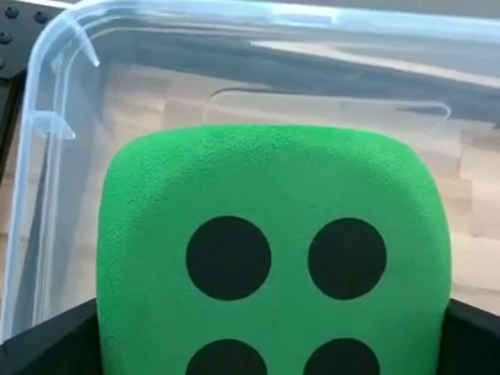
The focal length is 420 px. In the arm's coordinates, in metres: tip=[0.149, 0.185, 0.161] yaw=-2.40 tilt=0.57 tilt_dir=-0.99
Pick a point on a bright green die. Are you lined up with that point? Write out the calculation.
Bright green die: pixel (271, 329)
Where the gripper would land: (272, 307)
Error right in the picture ≈ -0.005 m
Error up in the picture ≈ -0.005 m
Picture right, in the arm's axes = (cos(yaw), sin(yaw)) = (cos(-2.40), sin(-2.40)) = (-0.737, -0.675)
Picture up, in the arm's axes = (-sin(yaw), cos(yaw)) = (0.675, -0.737)
Move = error right × picture right + error up × picture up = -0.005 × (-0.737, -0.675) + (-0.005) × (0.675, -0.737) = (0.000, 0.007) m
New position = tip + move = (0.149, 0.185) + (0.000, 0.007) = (0.149, 0.192) m
Distance to move = √(0.000² + 0.007²) = 0.007 m
Lined up (within 0.02 m)? 0.007 < 0.02, so yes
